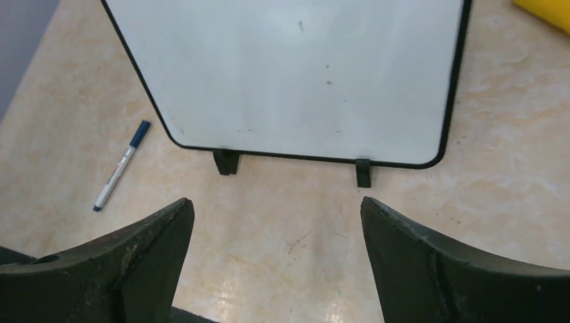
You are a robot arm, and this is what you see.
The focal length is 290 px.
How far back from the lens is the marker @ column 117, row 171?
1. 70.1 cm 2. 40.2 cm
2.
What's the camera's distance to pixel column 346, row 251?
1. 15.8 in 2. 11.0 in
2.
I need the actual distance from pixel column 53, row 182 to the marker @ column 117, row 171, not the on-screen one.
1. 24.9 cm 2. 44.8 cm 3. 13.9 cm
3.
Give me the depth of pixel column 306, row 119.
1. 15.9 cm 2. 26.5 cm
2.
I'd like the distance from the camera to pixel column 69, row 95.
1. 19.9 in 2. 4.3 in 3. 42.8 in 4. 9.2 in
1.
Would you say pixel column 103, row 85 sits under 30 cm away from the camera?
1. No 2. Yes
1.
